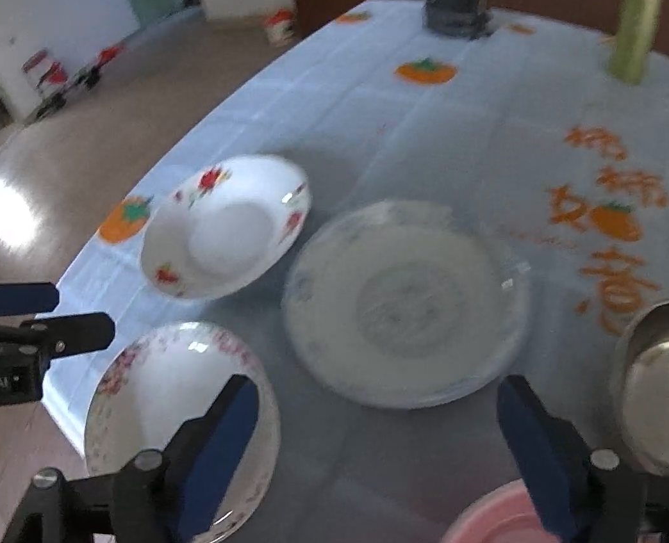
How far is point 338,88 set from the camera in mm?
515

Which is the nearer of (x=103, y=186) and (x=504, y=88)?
(x=504, y=88)

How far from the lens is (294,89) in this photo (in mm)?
537

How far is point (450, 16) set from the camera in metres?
0.54

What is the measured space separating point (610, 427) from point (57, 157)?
3775 millimetres

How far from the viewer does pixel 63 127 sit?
3.11 meters

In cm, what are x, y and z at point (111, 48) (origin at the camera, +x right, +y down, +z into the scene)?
(-323.0, -311.0, 421.3)

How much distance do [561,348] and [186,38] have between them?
469.6 centimetres

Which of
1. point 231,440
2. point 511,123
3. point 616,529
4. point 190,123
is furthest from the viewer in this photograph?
point 190,123

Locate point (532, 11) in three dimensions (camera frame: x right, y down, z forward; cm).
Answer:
(108.0, -150.3, 166.3)

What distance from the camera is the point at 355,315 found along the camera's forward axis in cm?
29.6

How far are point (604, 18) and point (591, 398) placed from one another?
2.29 meters

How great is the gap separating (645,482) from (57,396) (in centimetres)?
44.7

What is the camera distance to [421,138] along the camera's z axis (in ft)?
1.35

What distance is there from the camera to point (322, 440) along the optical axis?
25.0cm

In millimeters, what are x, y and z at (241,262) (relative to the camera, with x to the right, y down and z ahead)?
(-85, -8, 354)

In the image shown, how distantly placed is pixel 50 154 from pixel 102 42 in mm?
2709

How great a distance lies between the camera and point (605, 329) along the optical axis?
24.6 centimetres

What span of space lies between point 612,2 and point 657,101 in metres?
1.79

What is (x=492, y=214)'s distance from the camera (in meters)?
0.33

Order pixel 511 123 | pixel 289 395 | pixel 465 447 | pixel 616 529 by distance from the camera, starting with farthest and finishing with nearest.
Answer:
1. pixel 511 123
2. pixel 289 395
3. pixel 465 447
4. pixel 616 529

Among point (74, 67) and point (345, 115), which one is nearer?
point (345, 115)

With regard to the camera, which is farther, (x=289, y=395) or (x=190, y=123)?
(x=190, y=123)
